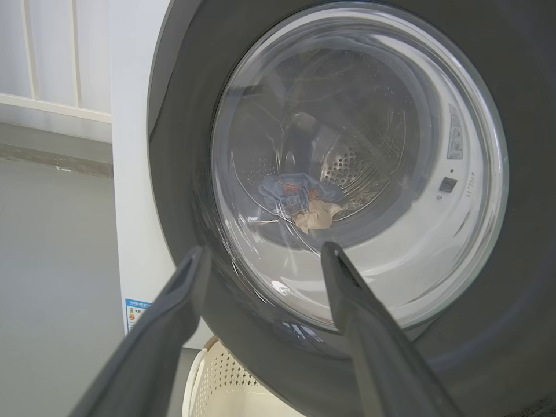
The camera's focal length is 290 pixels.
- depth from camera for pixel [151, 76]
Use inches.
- Estimated at 12.5 inches.
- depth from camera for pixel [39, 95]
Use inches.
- Estimated at 39.0 inches.
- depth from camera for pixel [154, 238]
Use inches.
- Estimated at 17.2 inches.
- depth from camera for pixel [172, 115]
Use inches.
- Estimated at 12.7 inches.
